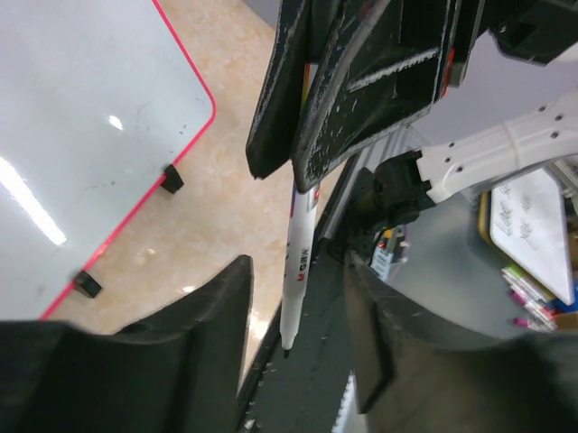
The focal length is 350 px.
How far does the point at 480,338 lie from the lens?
0.043 m

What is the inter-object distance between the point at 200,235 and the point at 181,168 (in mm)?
95

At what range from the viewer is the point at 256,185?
51.5 cm

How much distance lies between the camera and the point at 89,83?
0.336m

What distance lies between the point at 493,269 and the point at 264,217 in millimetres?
534

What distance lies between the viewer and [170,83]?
41.5 centimetres

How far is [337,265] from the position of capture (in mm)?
530

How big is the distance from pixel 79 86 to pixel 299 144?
31.9 centimetres

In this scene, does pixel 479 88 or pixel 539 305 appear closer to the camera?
pixel 479 88

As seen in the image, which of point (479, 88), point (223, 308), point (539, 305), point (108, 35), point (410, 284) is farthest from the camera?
point (539, 305)

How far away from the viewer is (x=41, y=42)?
0.300m

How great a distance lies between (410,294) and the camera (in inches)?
23.11

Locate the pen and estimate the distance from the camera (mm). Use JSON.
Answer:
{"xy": [300, 262], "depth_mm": 143}

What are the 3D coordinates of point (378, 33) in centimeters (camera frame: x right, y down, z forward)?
(2.9, -6.3, 12.1)

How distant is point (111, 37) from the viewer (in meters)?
0.352

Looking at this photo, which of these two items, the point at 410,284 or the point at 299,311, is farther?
the point at 410,284

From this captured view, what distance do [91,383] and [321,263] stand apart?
0.484 meters

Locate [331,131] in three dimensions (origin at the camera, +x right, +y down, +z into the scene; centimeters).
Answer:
(1.2, -2.7, 11.3)
